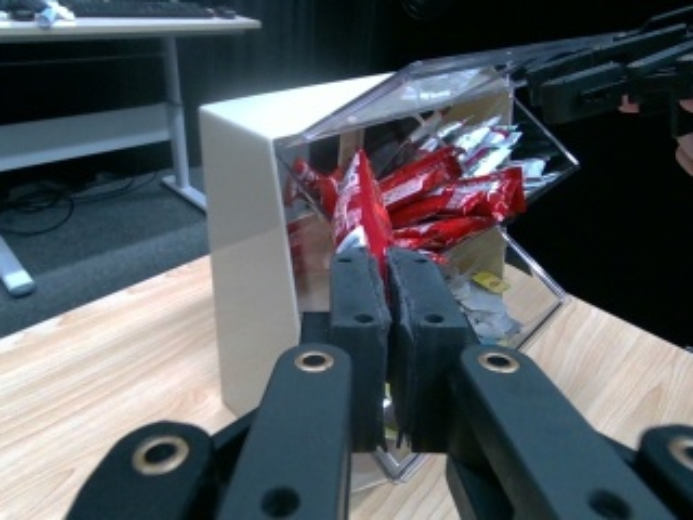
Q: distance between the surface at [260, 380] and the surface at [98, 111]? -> Around 1858 millimetres.
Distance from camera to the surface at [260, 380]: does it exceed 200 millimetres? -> Yes.
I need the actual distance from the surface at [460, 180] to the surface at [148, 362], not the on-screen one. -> Around 318 millimetres.
